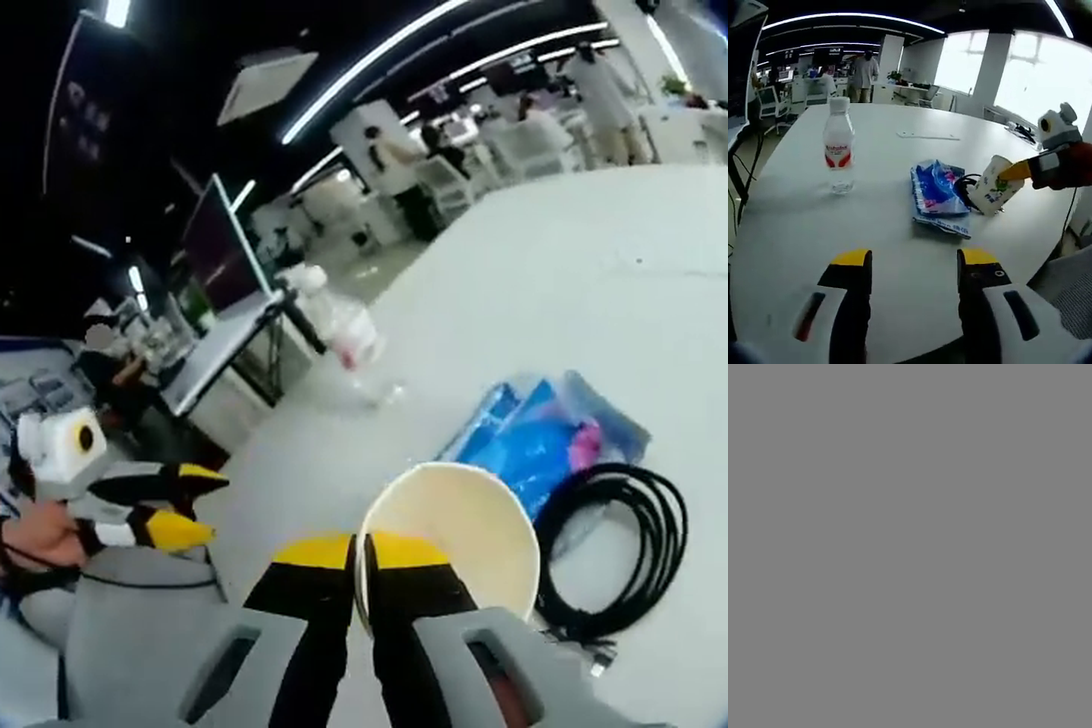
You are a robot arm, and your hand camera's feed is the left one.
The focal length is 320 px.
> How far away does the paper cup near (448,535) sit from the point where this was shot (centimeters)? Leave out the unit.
10.3
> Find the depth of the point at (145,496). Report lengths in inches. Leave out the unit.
9.1
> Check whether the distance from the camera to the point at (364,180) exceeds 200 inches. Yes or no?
No
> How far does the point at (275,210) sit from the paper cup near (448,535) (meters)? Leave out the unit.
4.923
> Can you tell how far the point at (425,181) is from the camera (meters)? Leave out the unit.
2.600
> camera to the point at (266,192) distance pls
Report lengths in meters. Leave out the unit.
4.096
